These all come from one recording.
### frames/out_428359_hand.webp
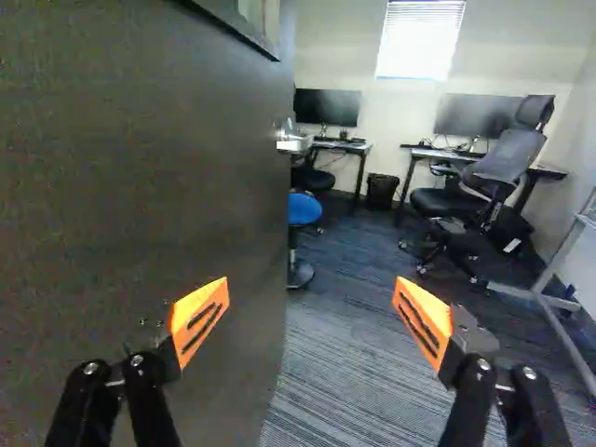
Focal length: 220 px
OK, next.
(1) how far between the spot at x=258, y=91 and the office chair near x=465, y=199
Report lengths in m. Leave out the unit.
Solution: 1.751
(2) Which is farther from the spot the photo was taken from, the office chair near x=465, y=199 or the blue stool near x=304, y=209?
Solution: office chair
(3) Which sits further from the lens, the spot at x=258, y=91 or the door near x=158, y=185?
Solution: spot at x=258, y=91
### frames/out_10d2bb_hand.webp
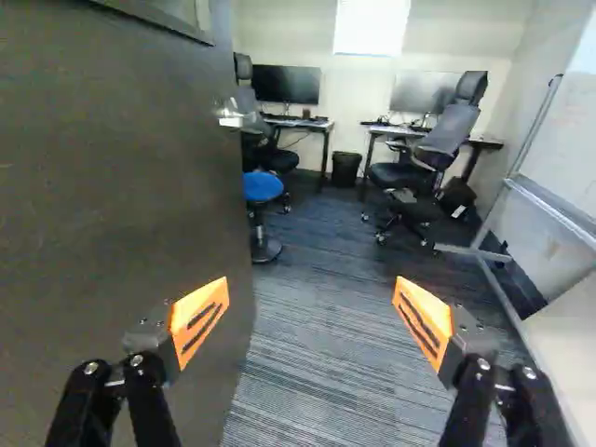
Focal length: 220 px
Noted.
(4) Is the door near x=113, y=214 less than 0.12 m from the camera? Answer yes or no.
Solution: no
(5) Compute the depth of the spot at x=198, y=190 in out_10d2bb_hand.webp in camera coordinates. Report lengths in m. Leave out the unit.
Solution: 0.506
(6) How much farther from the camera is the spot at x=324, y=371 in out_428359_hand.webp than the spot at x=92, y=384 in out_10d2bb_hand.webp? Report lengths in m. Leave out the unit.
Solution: 0.931
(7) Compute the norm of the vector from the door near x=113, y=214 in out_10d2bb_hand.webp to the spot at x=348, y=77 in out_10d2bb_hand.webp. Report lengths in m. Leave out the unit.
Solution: 2.896
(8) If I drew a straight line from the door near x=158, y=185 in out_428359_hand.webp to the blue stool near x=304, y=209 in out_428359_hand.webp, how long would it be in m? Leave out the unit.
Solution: 1.030
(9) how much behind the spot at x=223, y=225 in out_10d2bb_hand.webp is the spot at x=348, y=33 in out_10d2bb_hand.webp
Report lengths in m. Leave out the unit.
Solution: 1.625
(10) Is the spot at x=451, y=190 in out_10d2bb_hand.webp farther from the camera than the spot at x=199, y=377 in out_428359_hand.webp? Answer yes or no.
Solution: yes
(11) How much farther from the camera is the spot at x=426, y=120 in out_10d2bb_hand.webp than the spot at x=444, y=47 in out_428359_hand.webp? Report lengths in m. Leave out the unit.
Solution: 0.372
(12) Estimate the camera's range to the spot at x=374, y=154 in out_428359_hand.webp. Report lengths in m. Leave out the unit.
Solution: 2.740
